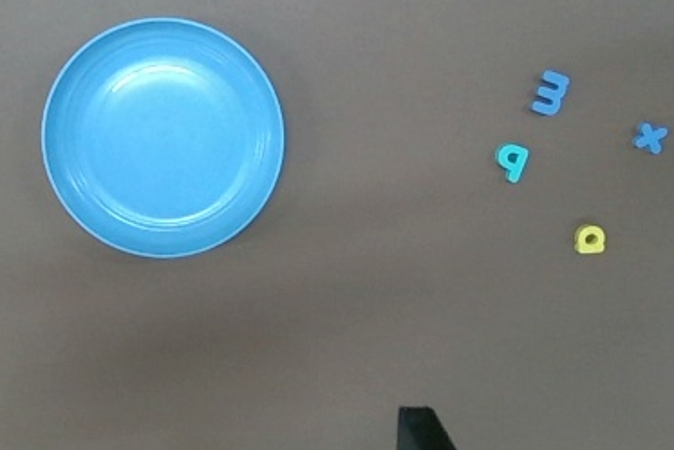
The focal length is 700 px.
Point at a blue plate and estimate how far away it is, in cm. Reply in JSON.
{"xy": [161, 118], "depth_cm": 58.7}
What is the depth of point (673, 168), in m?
0.62
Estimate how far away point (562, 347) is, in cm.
64.2
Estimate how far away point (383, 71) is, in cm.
60.0
